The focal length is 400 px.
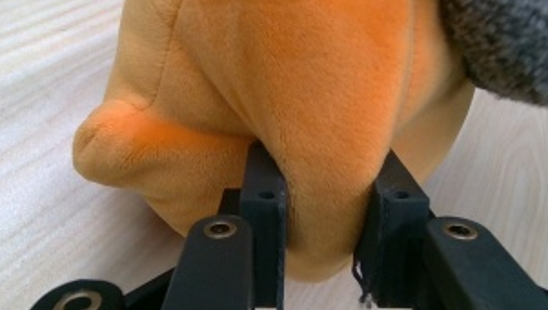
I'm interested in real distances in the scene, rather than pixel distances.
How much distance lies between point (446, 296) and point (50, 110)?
0.518ft

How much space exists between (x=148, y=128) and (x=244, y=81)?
0.03 meters

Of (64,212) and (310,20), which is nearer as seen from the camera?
(310,20)

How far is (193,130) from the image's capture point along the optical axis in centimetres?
9.8

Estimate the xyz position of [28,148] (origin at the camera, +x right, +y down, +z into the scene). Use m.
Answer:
(-0.091, -0.002, 0.147)

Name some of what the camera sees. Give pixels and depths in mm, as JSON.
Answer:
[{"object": "grey cloth", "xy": [536, 13], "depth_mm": 86}, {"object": "orange plush toy", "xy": [297, 50], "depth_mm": 82}]

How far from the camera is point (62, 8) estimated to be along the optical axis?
191mm

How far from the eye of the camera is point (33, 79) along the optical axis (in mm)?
164

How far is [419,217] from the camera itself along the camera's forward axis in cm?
7.4

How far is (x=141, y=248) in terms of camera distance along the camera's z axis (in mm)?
142

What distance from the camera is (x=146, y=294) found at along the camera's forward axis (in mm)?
66

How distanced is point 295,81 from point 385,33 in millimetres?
21

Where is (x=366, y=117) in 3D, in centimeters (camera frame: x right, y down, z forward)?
(1.8, -0.7, 7.8)

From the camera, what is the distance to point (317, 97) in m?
0.08

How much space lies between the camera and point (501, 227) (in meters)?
0.22

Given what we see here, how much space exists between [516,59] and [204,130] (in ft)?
0.25

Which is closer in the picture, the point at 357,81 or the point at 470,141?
the point at 357,81
